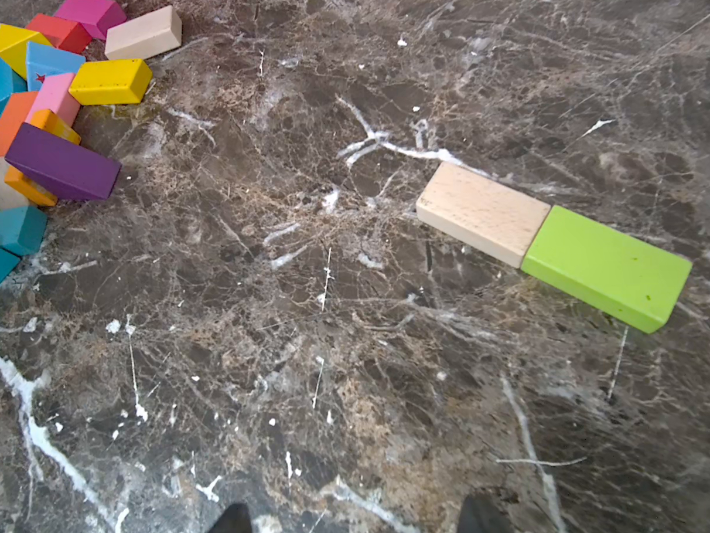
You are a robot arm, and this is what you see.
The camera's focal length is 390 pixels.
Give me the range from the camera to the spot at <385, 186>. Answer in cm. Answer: Around 23.4 cm.
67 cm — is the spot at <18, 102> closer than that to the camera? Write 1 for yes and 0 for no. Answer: 1
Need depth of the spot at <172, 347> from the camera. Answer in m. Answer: Around 0.222 m.
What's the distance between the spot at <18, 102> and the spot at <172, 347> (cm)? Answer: Around 25.9 cm.
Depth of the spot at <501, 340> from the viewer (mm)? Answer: Around 183 mm.
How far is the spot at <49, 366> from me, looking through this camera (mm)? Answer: Around 235 mm.
